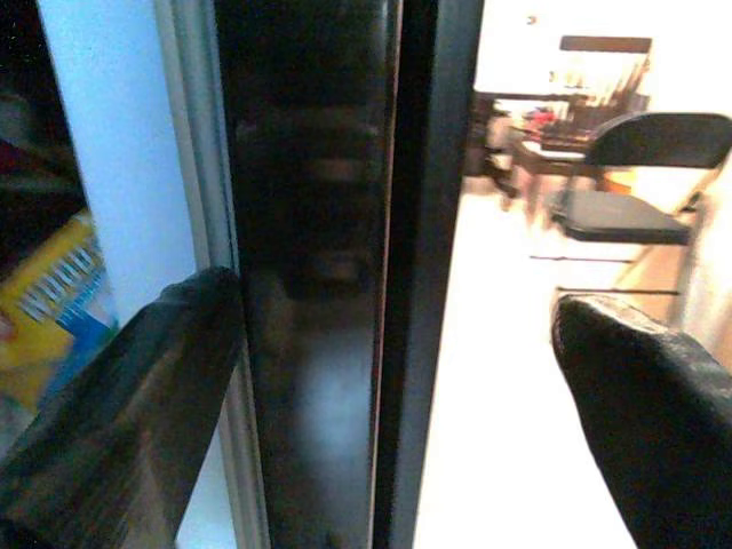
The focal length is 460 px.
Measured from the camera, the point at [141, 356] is 6 cm away.
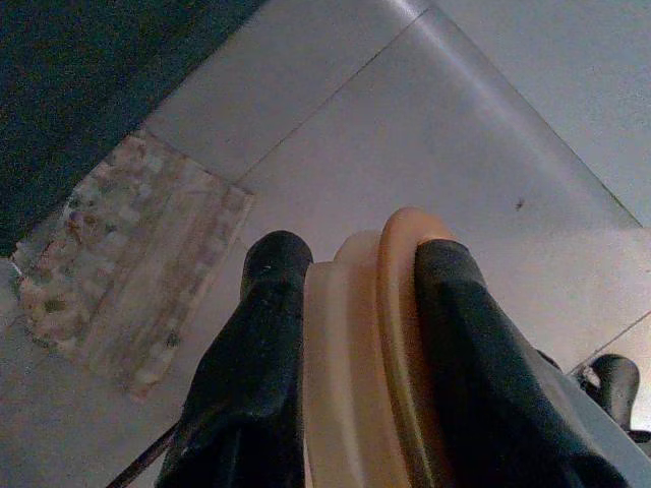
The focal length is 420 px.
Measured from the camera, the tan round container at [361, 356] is 7 cm away.
